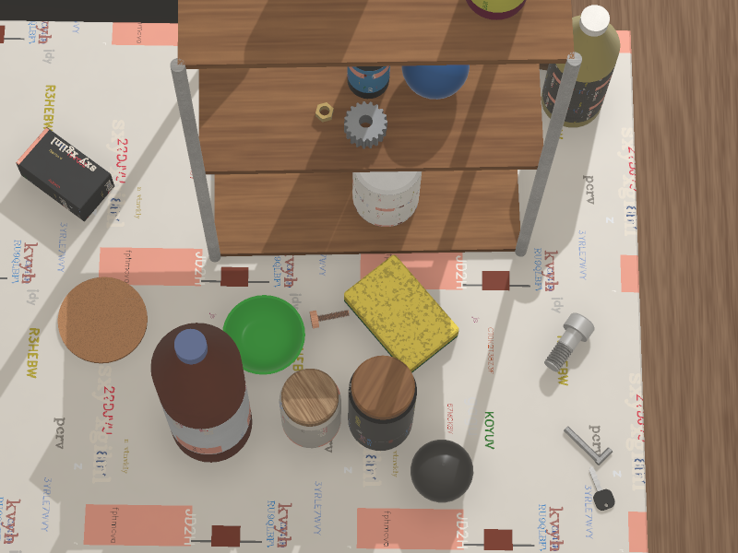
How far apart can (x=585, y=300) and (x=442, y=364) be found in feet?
0.57

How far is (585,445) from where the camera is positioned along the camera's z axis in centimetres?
208.2

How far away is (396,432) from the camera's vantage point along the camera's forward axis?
2.01m

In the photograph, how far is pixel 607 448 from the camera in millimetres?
2084

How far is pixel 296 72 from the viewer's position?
193.1cm

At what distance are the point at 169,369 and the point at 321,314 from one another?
31.9 centimetres

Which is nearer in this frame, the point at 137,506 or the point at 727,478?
the point at 137,506

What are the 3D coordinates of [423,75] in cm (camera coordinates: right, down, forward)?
(5.3, -19.5, 187.0)

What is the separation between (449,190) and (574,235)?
0.15 m

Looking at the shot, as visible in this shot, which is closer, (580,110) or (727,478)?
(580,110)

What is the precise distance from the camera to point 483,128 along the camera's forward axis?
75.39 inches

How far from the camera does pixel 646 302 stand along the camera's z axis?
295.9cm

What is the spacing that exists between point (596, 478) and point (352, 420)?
0.901 feet

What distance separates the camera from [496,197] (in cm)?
216.5

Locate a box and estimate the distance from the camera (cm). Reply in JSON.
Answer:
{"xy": [65, 174], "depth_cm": 213.2}

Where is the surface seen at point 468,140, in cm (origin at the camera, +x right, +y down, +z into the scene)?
(9.8, -13.4, 191.1)

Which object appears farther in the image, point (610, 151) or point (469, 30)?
point (610, 151)

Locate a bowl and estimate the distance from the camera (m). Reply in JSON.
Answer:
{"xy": [266, 334], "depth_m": 2.118}

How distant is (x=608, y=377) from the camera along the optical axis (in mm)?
2113
